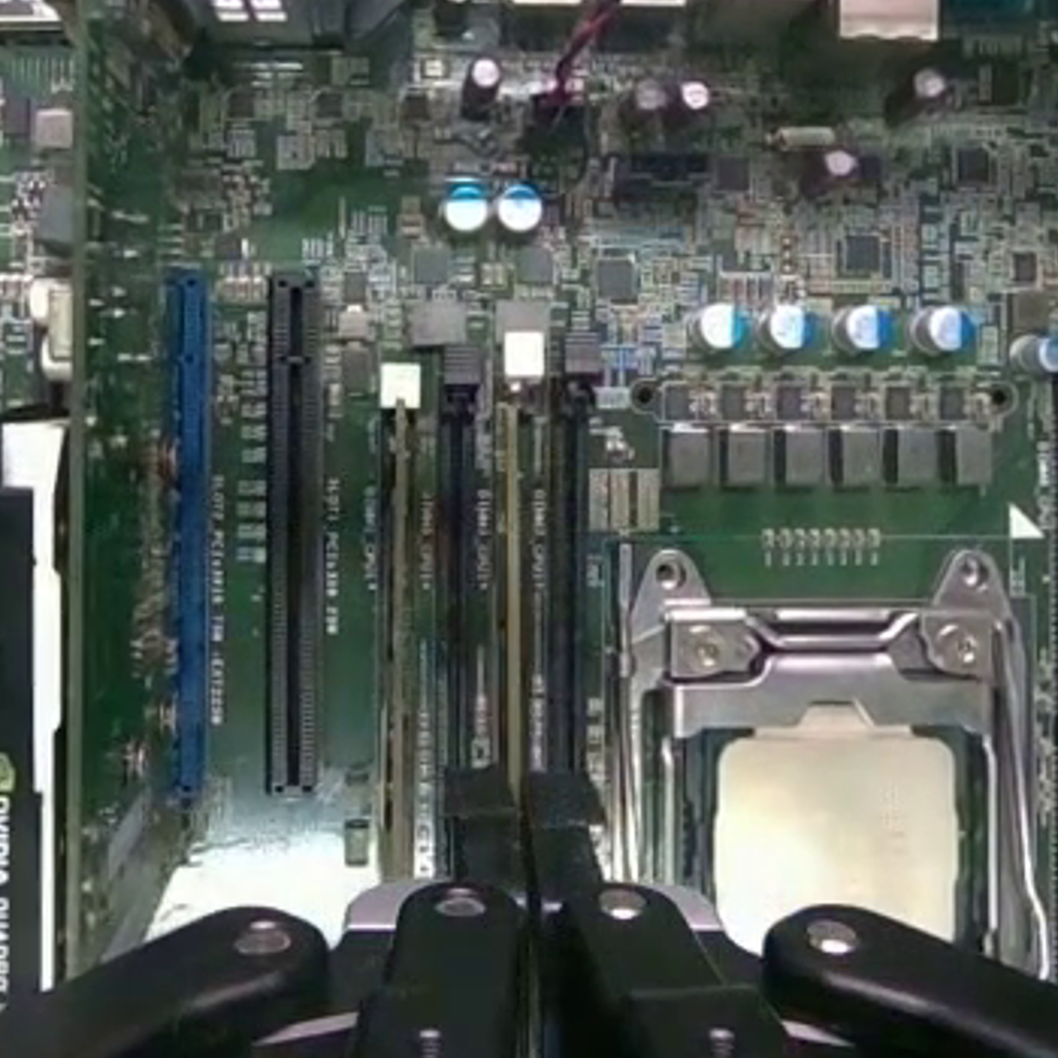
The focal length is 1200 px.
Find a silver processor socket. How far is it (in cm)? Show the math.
Position in the image: (838, 787)
Edges: (615, 764), (1032, 759)
Size in pixels = sqrt((1032 - 615)^2 + (764 - 759)^2) = 417 px
Real size: about 7.5 cm
Depth = focal length * real size / size in pixels = 1200 * 7.5 / 417 = 21.6 cm
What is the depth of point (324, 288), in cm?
21.7
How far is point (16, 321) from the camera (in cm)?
21.4
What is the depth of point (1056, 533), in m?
0.219
